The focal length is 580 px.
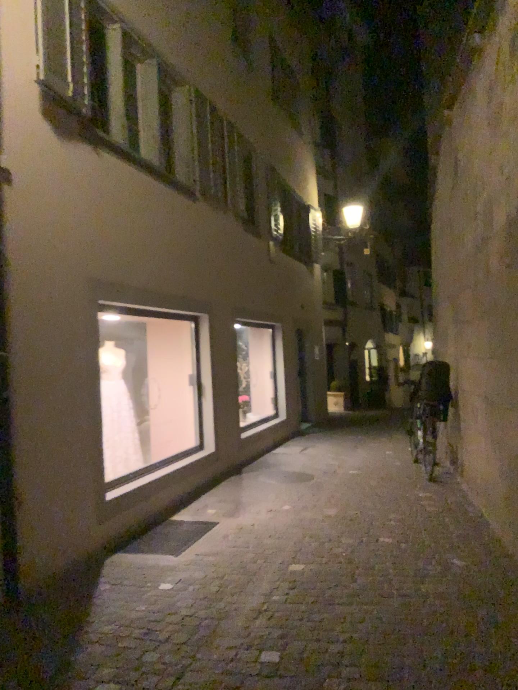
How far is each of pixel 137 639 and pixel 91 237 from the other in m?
3.08

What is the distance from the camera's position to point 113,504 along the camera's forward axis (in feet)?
16.2

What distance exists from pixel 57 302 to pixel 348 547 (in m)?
2.88

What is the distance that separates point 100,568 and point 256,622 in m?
1.45

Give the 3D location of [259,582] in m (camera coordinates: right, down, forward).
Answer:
(0.01, 1.62, 3.83)

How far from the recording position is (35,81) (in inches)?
164

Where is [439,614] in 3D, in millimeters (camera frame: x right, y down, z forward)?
(998, 1522, 3176)

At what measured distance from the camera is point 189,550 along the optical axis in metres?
4.51

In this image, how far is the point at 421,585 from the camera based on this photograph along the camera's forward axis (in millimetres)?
3555

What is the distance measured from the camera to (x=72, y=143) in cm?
469

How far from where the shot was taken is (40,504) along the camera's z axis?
13.4 ft

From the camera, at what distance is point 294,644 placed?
9.89ft

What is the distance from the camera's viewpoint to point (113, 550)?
4.62 m

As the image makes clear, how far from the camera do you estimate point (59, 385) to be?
439 cm

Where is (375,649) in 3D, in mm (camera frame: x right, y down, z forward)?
(584, 1556, 2883)

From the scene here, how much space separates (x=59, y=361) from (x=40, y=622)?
1.82 meters
